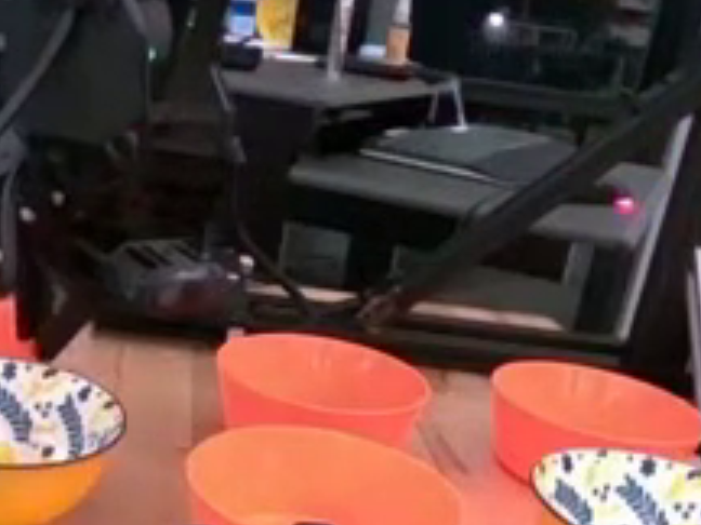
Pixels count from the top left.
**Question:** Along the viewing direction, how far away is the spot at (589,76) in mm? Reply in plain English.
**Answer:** 3366 mm or so.

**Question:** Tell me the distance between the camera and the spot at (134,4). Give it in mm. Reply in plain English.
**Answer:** Depth: 413 mm.

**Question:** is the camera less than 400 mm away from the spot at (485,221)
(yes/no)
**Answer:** no

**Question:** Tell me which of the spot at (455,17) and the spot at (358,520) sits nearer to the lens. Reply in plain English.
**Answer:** The spot at (358,520) is in front.

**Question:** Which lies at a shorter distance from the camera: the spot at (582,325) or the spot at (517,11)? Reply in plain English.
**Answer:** I'd say the spot at (582,325).

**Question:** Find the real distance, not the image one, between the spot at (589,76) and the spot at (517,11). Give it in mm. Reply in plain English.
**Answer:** 288 mm or so.

